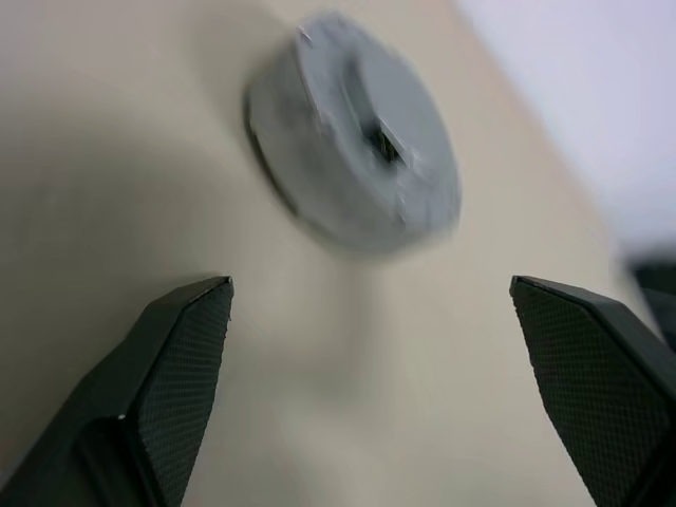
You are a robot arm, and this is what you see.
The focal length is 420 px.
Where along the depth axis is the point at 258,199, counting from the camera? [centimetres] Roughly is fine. 12 cm.
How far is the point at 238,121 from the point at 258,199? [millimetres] 26 mm.
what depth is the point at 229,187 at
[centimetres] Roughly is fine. 12 cm.
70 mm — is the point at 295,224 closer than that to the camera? No.
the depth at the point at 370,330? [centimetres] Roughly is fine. 14 cm.
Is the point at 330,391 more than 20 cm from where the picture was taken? No.
